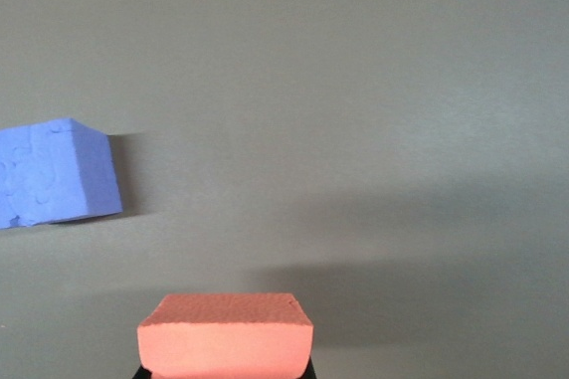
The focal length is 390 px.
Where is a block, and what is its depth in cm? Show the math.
Position in the image: (48, 172)
Edge pixels: (38, 123), (56, 221)
Apparent span = √((56 − 38)² + (221 − 123)²) = 100 px
Real span ≈ 5.9 cm
Distance = focal length × real span ÷ apparent span = 390 × 5.9 ÷ 100 = 23.0 cm
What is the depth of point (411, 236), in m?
0.286
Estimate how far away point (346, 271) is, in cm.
29.0
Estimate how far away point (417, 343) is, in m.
0.294
